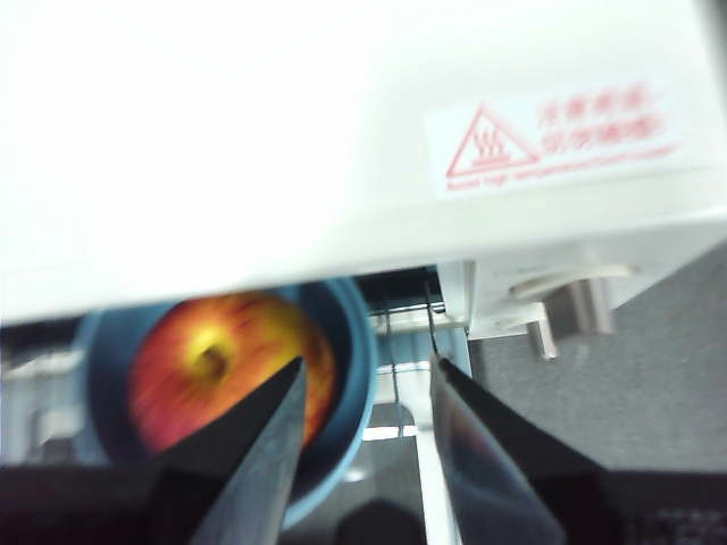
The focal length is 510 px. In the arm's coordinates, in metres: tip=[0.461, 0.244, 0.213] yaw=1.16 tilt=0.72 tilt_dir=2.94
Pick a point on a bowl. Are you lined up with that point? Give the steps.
Bowl: pixel (353, 353)
Spot straight below the gripper: (419, 409)
Offset right in the picture ≈ -0.020 m
Offset up in the picture ≈ 0.016 m
Picture right, in the arm's axes = (cos(yaw), sin(yaw)) = (cos(1.16), sin(1.16)) = (0.399, 0.917)
Picture up, in the arm's axes = (-sin(yaw), cos(yaw)) = (-0.917, 0.399)
Move = offset right × picture right + offset up × picture up = -0.020 × (0.399, 0.917) + 0.016 × (-0.917, 0.399) = (-0.023, -0.012) m
Goal = tip + move = (0.461, 0.244) + (-0.023, -0.012) = (0.438, 0.232) m
Length of the move = √((-0.023)² + (-0.012)²) = 0.026 m
Lined up (within 0.02 m)? 0.026 ≥ 0.02, so no
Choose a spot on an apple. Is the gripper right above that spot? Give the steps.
Apple: pixel (217, 363)
Spot straight below the gripper: (419, 409)
Offset right in the picture ≈ -0.064 m
Offset up in the picture ≈ 0.008 m
Picture right, in the arm's axes = (cos(yaw), sin(yaw)) = (cos(1.16), sin(1.16)) = (0.399, 0.917)
Picture up, in the arm's axes = (-sin(yaw), cos(yaw)) = (-0.917, 0.399)
Move = offset right × picture right + offset up × picture up = -0.064 × (0.399, 0.917) + 0.008 × (-0.917, 0.399) = (-0.033, -0.055) m
Goal = tip + move = (0.461, 0.244) + (-0.033, -0.055) = (0.428, 0.189) m
Length of the move = √((-0.033)² + (-0.055)²) = 0.064 m
Lined up (within 0.02 m)? 0.064 ≥ 0.02, so no
